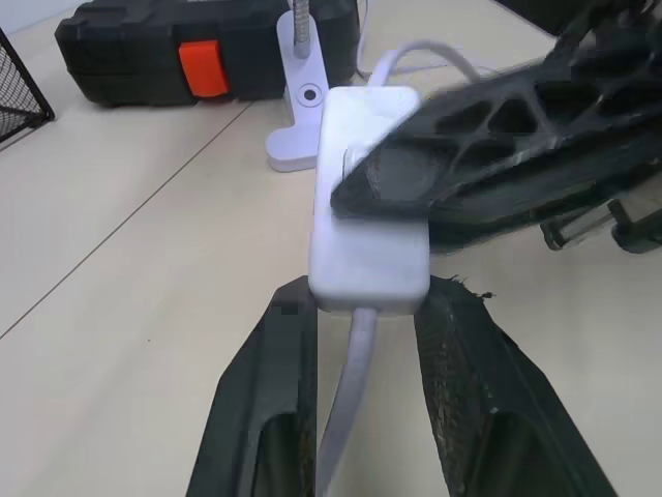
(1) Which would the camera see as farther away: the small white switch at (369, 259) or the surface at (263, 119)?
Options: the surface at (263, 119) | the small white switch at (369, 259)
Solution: the surface at (263, 119)
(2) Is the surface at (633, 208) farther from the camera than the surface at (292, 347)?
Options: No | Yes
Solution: Yes
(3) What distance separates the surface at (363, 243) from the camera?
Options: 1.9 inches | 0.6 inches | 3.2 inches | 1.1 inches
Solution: 3.2 inches
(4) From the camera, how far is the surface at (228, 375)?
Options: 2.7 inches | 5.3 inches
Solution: 2.7 inches
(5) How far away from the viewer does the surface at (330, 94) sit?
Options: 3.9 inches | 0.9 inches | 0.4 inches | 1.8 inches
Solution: 3.9 inches
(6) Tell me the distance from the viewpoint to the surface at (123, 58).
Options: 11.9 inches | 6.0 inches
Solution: 11.9 inches
